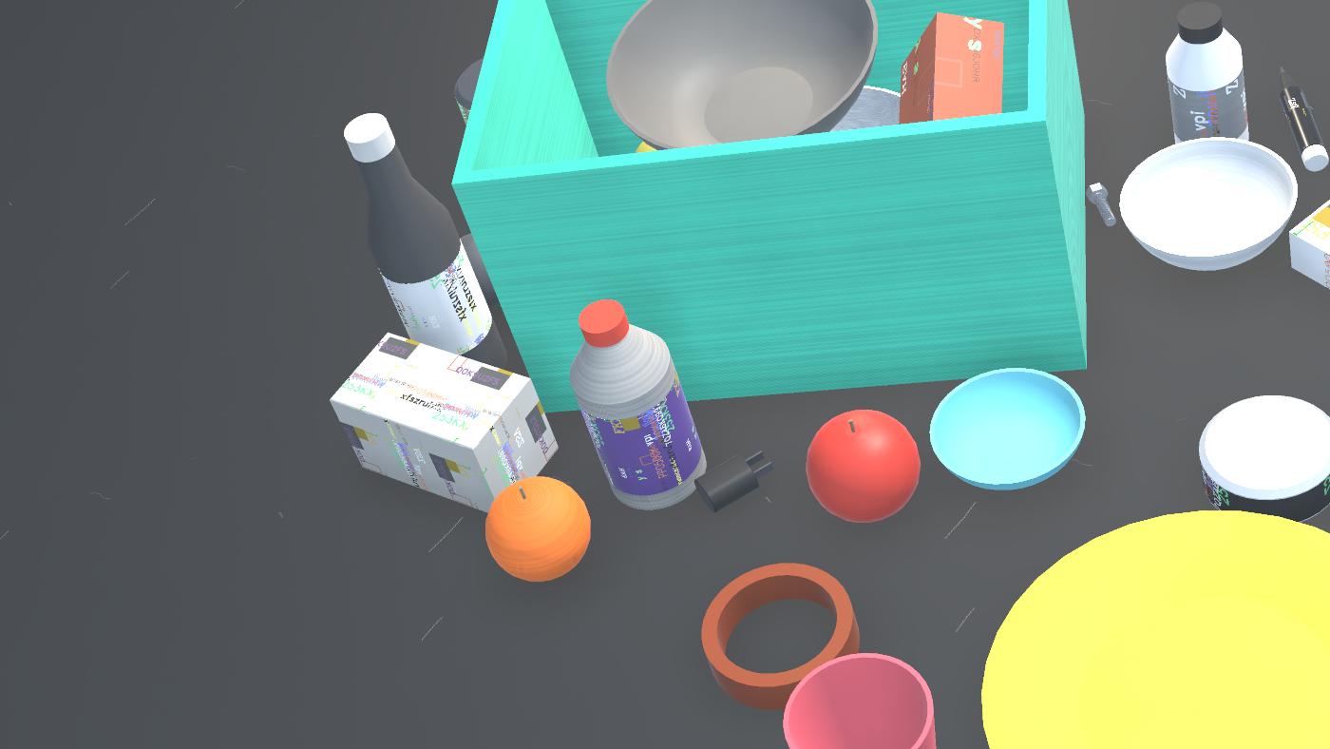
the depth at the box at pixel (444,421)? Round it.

~5ft

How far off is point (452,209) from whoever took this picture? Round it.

~6ft

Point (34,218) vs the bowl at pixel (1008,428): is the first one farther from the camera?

yes

